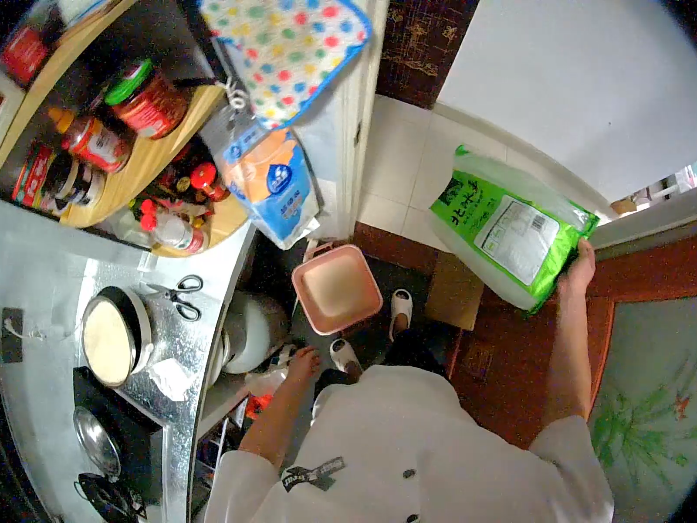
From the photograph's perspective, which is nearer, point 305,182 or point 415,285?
point 305,182

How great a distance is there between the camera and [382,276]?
1517 millimetres

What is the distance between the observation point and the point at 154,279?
0.606 metres

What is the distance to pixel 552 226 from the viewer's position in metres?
0.426

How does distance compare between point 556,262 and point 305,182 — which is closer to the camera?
point 556,262

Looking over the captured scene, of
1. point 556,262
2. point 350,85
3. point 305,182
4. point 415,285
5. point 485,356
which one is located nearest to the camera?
point 350,85

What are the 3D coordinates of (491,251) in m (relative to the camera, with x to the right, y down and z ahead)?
(0.336, -0.024, 0.566)

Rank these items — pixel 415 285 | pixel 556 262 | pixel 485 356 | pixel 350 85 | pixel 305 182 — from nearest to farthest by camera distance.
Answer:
pixel 350 85
pixel 556 262
pixel 305 182
pixel 485 356
pixel 415 285

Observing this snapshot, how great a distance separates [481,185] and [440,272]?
2.400ft

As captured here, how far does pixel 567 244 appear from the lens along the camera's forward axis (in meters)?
0.412

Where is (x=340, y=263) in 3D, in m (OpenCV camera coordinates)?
(-0.035, 0.007, 1.180)

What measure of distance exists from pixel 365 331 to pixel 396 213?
2.231 feet

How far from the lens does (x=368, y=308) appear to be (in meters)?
1.193

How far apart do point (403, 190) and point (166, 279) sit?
129.3 centimetres

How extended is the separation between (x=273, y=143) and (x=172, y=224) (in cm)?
26.6

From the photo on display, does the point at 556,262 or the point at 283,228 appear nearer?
the point at 556,262

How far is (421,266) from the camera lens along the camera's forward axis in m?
1.401

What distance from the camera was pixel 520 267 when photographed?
1.615ft

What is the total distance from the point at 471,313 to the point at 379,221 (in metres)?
0.718

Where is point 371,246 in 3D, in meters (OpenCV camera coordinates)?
(0.134, -0.087, 1.541)

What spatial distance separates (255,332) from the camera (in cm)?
89.0

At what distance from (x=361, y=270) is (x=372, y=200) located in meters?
0.585

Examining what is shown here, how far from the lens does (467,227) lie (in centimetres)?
68.7
